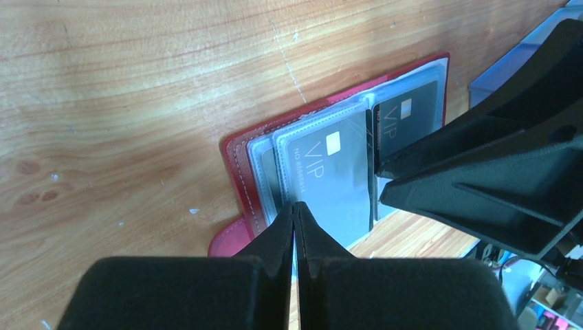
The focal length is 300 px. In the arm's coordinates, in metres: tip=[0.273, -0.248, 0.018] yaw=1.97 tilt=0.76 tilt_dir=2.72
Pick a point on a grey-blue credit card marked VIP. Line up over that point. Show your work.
Grey-blue credit card marked VIP: at (324, 151)
Going straight down, the gripper lands at: (282, 195)
Offset right in the image ≈ 0.021 m
Offset up in the image ≈ 0.024 m
Image right, in the arm's axes = (cos(yaw), sin(yaw)) = (cos(1.97), sin(1.97)) = (-0.389, 0.921)
Image up, in the arm's axes = (-sin(yaw), cos(yaw)) = (-0.921, -0.389)
Move = offset right × image right + offset up × image up = 0.021 × (-0.389, 0.921) + 0.024 × (-0.921, -0.389) = (-0.030, 0.010) m
New position = tip + move = (0.273, -0.248) + (-0.030, 0.010) = (0.243, -0.238) m
Length of the move = √((-0.030)² + 0.010²) = 0.032 m
Lined up before moving (within 0.02 m)? 0.032 ≥ 0.02, so no
